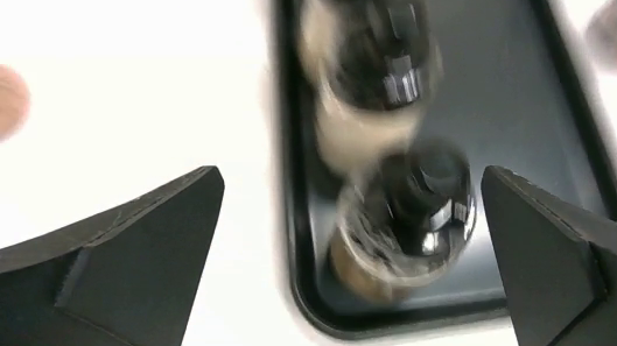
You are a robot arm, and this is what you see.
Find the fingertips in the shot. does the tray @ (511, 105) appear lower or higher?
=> higher
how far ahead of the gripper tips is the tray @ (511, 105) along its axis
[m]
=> 0.166 meters
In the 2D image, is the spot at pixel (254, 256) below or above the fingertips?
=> below
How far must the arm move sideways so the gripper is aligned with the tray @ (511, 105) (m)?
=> 0.124 meters right
